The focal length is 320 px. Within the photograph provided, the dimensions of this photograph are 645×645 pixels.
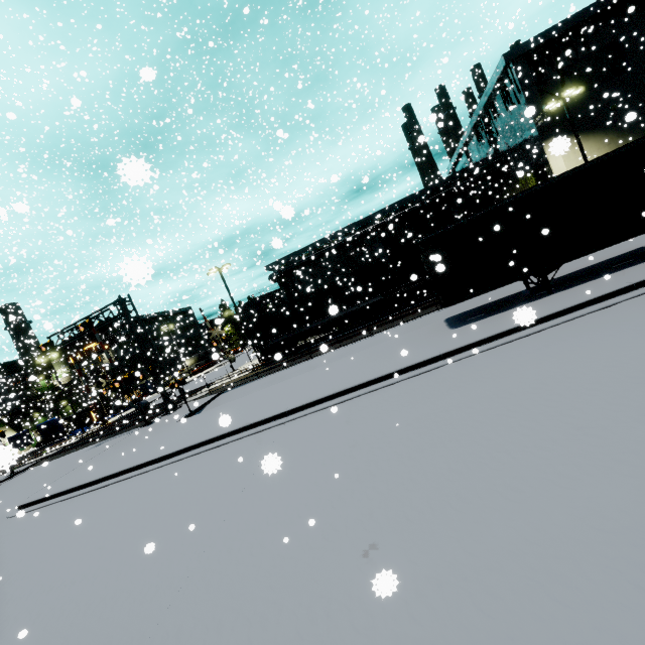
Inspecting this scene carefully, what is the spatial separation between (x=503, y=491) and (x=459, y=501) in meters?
0.57

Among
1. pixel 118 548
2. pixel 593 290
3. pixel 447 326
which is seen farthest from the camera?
pixel 447 326

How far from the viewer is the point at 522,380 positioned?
269 inches

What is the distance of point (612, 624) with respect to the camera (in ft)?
8.16

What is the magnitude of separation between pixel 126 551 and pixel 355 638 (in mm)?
5968

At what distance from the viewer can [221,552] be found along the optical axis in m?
5.40

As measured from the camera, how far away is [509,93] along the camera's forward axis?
29547 mm

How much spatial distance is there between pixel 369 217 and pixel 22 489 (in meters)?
39.2

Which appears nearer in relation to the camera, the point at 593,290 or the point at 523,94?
the point at 593,290

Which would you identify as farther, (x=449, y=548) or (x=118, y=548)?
(x=118, y=548)

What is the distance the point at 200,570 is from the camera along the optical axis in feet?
17.0

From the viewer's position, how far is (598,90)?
85.0 ft

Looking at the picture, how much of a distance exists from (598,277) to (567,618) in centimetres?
1183

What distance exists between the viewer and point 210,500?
7488mm

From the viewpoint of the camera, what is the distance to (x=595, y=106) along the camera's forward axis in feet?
85.7

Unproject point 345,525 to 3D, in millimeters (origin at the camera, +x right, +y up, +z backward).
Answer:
(336, -3008, -4777)

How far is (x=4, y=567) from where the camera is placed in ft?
28.7

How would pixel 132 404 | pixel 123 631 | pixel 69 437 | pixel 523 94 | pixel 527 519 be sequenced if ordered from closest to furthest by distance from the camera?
pixel 527 519
pixel 123 631
pixel 132 404
pixel 523 94
pixel 69 437

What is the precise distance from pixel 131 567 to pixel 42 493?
13.0 m

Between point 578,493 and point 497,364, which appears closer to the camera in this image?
point 578,493

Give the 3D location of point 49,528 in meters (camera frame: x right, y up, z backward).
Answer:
(-8.74, -6.61, -10.34)

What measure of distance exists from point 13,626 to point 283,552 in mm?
5570

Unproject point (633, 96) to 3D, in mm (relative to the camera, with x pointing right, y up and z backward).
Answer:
(24569, 17879, -25484)
